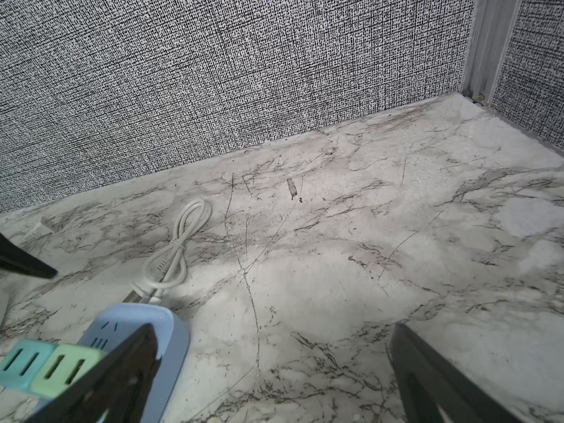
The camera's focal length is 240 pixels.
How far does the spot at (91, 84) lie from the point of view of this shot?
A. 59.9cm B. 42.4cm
B
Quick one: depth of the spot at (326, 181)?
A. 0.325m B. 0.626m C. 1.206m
A
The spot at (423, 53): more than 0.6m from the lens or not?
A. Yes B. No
B
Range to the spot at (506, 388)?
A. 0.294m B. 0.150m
B
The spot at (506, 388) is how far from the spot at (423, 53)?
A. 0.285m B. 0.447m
B
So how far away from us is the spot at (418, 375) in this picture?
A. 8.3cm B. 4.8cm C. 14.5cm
A
